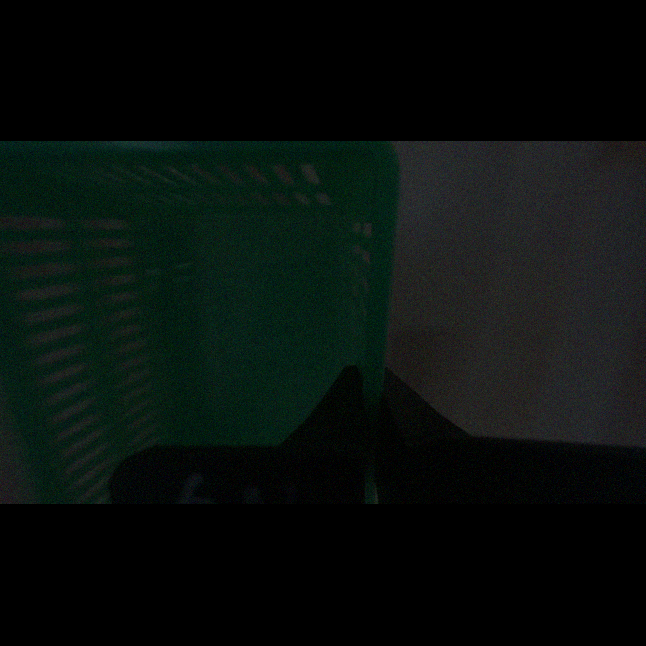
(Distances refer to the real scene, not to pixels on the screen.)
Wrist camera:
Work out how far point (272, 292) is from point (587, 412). ~19.9 cm.
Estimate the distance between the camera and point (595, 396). ~19.1 cm.
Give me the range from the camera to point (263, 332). ~16.9 cm.
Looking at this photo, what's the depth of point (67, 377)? ~13.5 cm.
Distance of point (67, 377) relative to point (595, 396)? ~27.5 cm.
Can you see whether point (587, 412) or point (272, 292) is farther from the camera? Point (587, 412).
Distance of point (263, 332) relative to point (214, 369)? ~3.6 cm.
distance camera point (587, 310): ~17.3 cm.
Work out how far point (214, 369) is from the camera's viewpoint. ~17.7 cm.
